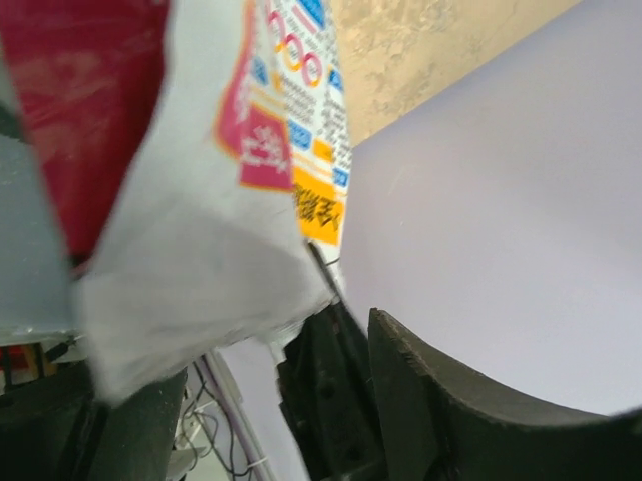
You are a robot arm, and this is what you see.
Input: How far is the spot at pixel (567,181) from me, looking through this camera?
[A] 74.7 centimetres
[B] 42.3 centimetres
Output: [A]
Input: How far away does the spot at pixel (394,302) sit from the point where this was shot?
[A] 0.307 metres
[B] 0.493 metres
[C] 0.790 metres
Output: [C]
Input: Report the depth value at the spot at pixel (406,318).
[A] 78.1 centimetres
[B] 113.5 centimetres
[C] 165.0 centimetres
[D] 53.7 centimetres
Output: [A]
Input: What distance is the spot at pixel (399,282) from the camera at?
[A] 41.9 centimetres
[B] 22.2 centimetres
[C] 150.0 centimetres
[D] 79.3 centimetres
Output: [D]
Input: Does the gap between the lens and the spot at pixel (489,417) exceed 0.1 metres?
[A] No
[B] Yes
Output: [A]
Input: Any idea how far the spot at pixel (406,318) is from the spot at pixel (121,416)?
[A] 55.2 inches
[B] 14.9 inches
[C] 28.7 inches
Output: [C]
